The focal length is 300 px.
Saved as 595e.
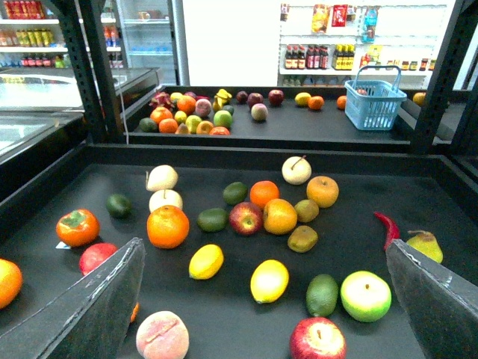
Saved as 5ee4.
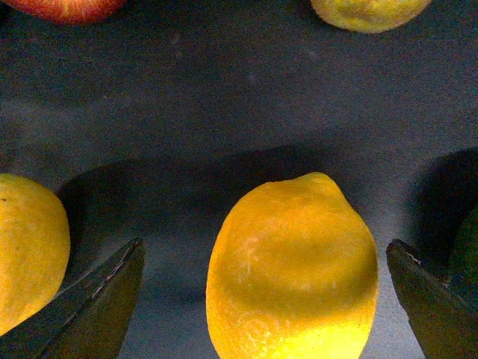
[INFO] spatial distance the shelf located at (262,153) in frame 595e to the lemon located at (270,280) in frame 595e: 51.5 centimeters
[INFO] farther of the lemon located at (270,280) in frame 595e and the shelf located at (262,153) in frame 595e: the shelf
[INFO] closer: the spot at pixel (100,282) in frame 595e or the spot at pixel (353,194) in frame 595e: the spot at pixel (100,282) in frame 595e
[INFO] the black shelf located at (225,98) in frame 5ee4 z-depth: 15.4 centimeters
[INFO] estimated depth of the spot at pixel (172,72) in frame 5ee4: 15.6 centimeters
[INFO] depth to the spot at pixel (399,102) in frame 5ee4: 14.7 centimeters
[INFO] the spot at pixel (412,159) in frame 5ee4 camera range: 14.7 centimeters
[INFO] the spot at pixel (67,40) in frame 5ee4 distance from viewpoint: 15.9 centimeters
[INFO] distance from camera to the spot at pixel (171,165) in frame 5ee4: 15.7 centimeters
